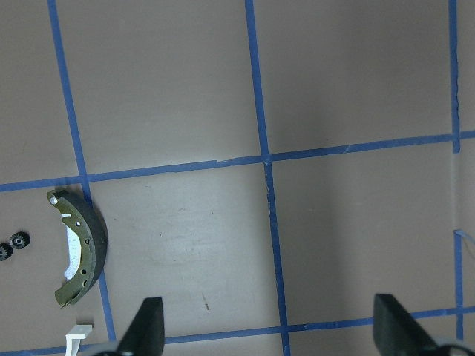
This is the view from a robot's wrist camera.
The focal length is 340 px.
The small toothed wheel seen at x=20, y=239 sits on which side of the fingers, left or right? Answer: left
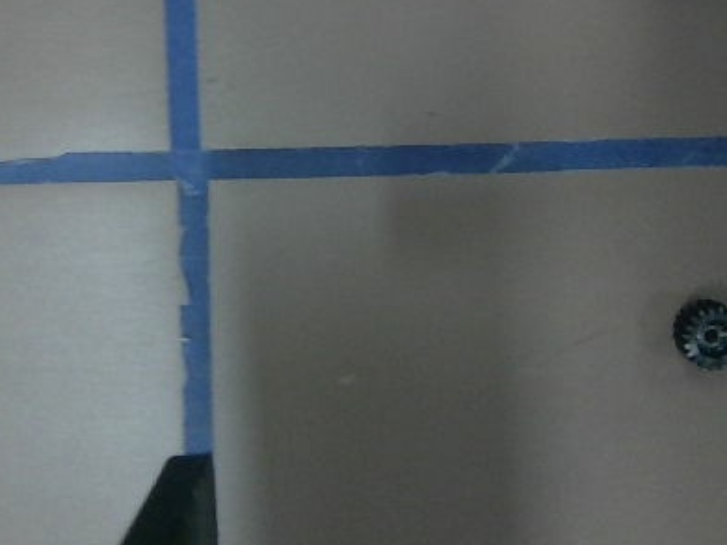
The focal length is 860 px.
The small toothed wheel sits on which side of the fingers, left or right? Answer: right
